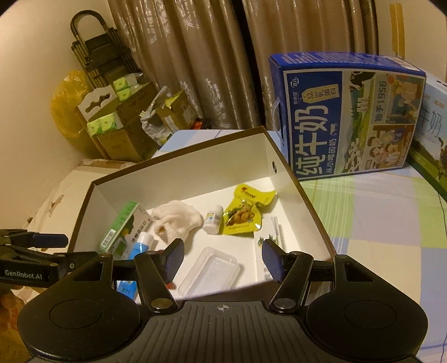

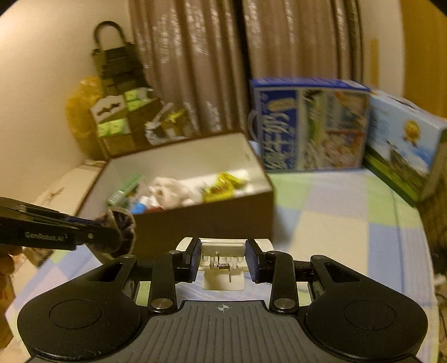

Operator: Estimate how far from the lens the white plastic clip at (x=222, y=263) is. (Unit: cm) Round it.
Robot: 14 cm
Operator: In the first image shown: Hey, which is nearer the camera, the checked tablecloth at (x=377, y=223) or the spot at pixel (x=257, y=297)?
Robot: the spot at pixel (x=257, y=297)
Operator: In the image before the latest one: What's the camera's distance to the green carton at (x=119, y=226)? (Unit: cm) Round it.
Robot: 34 cm
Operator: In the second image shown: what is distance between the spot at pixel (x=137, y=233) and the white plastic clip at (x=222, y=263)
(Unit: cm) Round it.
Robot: 21 cm
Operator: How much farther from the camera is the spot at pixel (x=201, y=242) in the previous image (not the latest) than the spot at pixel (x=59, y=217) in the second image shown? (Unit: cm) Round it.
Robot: 17 cm
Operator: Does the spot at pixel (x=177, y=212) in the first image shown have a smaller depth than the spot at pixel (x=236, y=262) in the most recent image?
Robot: no
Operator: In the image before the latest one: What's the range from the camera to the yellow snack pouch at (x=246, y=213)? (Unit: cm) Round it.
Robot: 34 cm
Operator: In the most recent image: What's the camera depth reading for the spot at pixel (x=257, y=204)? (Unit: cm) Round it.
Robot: 30 cm
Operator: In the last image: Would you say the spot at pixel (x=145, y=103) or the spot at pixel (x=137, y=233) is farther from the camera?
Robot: the spot at pixel (x=145, y=103)
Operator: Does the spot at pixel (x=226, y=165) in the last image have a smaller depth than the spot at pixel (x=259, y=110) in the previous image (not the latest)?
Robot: yes
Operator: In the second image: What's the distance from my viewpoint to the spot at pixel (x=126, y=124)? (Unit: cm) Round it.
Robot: 111 cm
